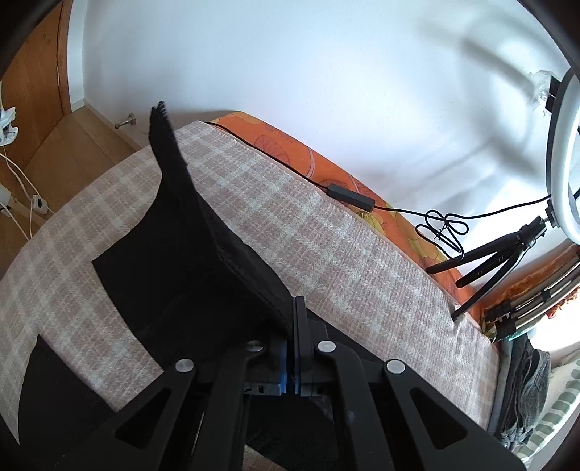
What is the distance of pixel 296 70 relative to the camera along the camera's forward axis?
267 mm

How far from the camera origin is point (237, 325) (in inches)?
6.46

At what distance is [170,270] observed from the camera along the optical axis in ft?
0.56

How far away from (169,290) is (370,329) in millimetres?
196

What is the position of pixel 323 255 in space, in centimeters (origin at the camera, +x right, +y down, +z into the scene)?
(3.8, 1.1, 23.8)

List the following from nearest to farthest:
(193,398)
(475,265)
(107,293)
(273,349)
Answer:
(193,398) < (273,349) < (107,293) < (475,265)

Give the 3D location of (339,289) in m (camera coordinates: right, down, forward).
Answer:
(0.052, 0.045, 0.223)

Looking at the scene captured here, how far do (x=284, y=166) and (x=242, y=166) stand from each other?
0.201ft

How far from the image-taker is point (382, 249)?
0.28 meters

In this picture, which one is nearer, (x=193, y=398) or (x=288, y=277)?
(x=193, y=398)

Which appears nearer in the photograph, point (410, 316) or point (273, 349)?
point (273, 349)

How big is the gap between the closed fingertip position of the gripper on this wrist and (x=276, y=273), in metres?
0.08

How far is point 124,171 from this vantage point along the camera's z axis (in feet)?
0.68

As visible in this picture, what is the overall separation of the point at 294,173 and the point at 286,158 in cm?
3.9

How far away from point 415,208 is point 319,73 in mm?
268

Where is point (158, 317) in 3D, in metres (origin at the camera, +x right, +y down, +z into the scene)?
(-0.104, 0.058, 0.150)

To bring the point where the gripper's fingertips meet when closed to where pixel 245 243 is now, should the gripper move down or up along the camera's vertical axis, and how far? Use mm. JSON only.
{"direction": "up", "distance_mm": 36}

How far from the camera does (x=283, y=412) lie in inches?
5.42

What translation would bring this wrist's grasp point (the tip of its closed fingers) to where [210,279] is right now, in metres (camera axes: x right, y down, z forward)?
(-0.065, -0.006, 0.044)

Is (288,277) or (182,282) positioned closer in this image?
(182,282)

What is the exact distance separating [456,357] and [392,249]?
0.21m

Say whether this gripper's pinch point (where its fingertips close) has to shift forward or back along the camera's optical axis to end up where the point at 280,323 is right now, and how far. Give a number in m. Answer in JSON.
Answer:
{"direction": "back", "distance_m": 0.038}

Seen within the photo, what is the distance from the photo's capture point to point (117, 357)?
12.1 cm

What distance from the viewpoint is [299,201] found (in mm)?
267

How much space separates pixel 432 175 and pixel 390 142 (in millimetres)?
83

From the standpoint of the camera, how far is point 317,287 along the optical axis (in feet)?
0.71

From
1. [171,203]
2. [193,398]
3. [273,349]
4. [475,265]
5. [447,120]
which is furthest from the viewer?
[475,265]
